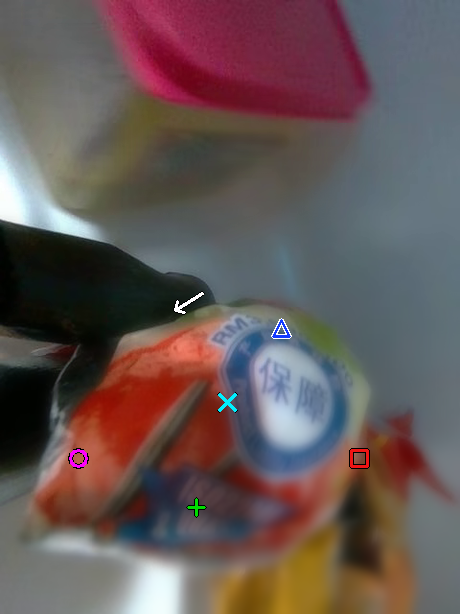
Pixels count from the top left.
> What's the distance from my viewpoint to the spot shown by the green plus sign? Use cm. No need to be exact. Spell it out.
Six centimetres
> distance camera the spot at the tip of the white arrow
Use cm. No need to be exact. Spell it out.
Six centimetres
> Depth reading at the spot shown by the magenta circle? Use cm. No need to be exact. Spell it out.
Six centimetres
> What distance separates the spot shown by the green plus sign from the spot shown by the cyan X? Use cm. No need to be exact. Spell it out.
Two centimetres
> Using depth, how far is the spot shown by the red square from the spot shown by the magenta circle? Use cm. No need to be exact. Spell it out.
Five centimetres
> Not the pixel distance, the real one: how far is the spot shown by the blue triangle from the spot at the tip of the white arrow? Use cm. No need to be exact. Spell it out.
Two centimetres
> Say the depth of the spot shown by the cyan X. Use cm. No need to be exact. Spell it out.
Six centimetres
